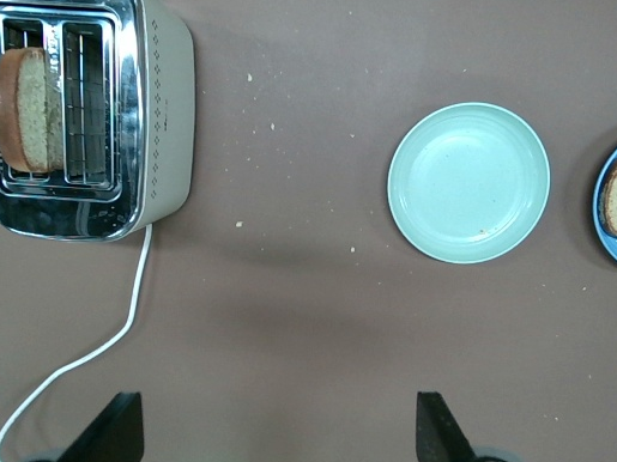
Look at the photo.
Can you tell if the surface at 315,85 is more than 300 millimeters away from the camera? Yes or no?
Yes.
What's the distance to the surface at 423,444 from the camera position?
14.0 centimeters or so.
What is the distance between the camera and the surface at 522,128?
Roughly 55.5 centimeters.
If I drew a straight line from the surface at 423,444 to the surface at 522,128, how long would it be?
That's roughly 50.7 centimeters.
